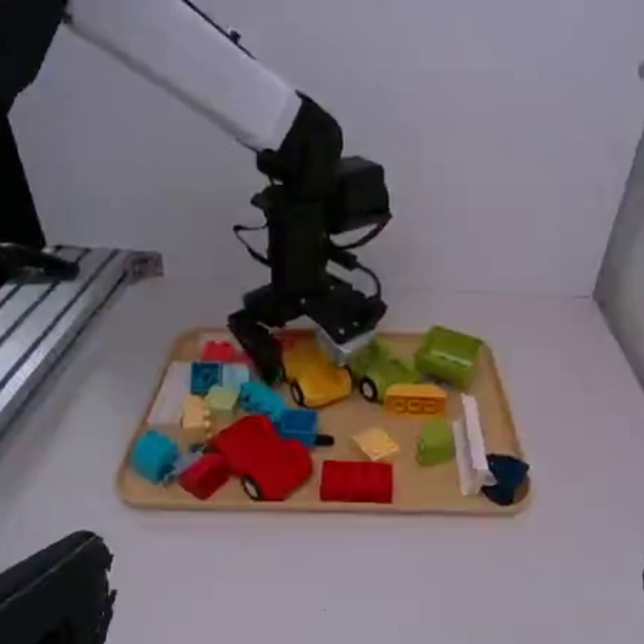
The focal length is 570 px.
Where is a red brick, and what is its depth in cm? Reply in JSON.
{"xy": [355, 481], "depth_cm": 50.4}
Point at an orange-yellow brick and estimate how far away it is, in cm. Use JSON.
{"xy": [416, 400], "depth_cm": 58.9}
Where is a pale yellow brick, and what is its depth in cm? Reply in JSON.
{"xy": [377, 442], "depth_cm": 54.6}
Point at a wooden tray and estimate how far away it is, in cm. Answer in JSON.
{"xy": [305, 506], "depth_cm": 49.6}
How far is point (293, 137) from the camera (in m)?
0.47
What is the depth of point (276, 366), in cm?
59.0
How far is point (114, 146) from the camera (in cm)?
71.1
